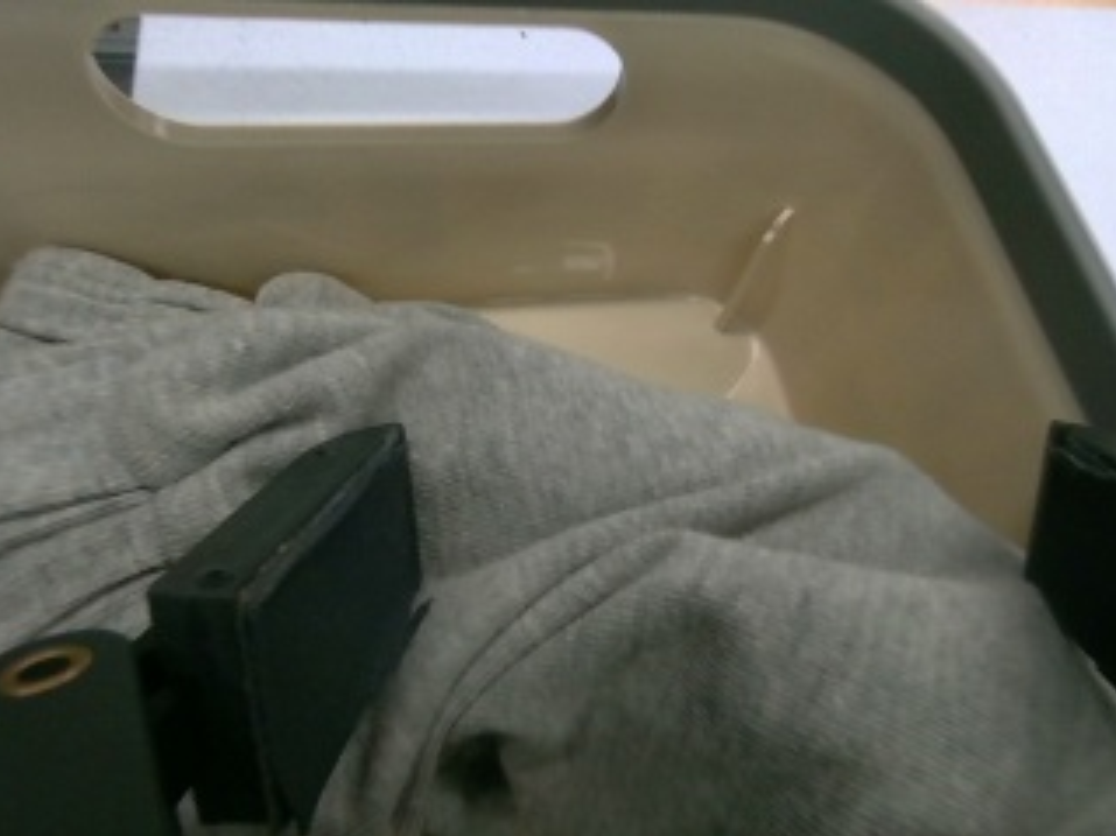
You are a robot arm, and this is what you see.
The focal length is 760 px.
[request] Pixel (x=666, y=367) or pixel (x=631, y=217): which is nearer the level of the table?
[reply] Pixel (x=666, y=367)
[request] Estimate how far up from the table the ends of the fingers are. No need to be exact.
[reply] About 6 centimetres
